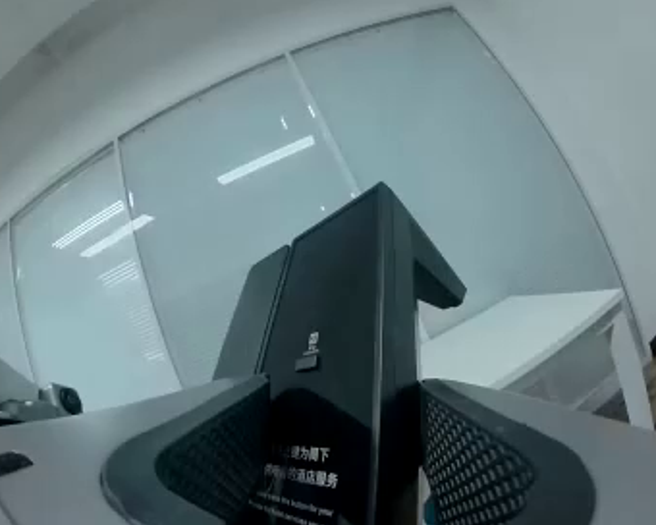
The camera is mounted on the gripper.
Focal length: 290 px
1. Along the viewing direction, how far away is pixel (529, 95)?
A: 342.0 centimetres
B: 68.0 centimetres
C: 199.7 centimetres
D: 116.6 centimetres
D
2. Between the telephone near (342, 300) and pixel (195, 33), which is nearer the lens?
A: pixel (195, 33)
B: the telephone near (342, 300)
B
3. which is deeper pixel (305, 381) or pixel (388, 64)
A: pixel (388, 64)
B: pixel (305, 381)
A
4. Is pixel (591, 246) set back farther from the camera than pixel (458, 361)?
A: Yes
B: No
A
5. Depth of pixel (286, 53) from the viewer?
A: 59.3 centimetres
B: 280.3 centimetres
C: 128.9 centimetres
C
